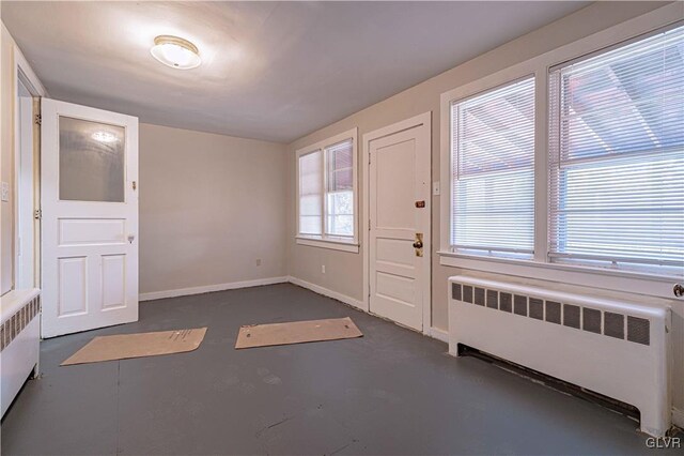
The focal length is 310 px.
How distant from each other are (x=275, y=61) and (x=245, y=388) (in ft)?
8.37

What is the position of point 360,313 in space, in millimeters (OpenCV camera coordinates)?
(231, 1048, 3818)

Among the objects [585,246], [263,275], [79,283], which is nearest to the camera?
[585,246]

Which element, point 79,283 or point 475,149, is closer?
point 475,149

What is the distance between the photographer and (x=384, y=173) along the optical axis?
3.55m

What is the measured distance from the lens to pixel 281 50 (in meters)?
2.45

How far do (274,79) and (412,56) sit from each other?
1289 millimetres

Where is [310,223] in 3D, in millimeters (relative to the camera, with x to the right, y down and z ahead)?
(-514, -78, 5047)

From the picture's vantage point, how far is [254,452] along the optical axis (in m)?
1.54

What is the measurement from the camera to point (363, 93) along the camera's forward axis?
131 inches

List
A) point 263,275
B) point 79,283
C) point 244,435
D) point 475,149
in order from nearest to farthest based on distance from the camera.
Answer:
1. point 244,435
2. point 475,149
3. point 79,283
4. point 263,275

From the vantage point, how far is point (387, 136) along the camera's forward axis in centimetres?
349

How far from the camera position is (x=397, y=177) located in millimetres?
3395

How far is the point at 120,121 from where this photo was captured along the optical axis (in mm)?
3395

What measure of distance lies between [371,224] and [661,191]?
2.47m

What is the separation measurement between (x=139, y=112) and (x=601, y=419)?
17.1 feet

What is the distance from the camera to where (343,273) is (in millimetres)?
4277

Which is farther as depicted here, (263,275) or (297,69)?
(263,275)

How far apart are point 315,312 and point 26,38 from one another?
3.51 metres

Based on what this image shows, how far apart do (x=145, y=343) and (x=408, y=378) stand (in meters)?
2.39

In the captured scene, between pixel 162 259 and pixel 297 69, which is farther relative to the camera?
pixel 162 259

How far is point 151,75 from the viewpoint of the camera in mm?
2863

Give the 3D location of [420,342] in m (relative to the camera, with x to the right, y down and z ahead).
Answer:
(0.74, 1.07, 2.91)
